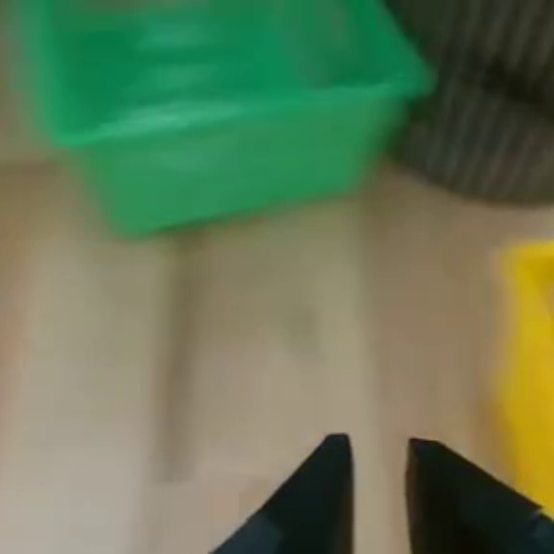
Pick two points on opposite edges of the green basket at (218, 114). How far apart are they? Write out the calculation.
Real size: about 10.9 cm
Opposite edges: (41, 118), (399, 118)
Size in the image = 399 - 41 = 358 px
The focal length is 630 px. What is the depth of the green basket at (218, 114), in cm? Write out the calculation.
Depth = focal length * real size / size in the image = 630 * 10.9 / 358 = 19.2 cm
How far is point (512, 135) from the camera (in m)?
0.217
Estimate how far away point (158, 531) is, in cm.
17.1
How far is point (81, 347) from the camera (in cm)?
19.8
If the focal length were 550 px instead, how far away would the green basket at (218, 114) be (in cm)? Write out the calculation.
Depth = focal length * real size / size in the image = 550 * 10.9 / 358 = 16.7 cm
